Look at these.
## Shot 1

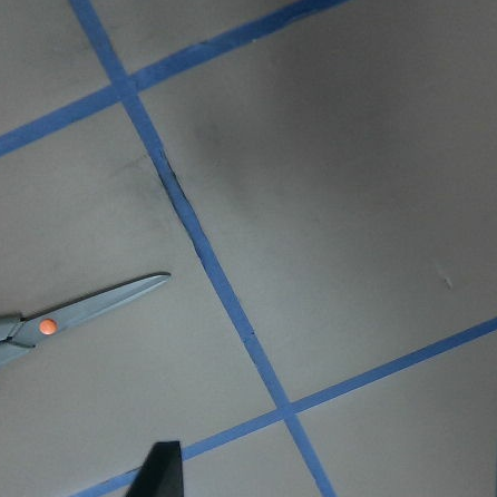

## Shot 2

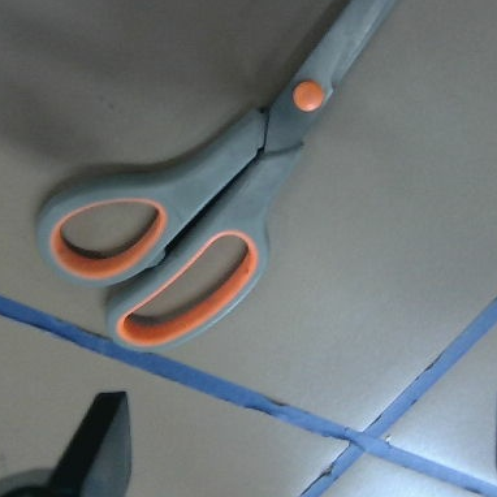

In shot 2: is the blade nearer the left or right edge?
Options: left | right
right
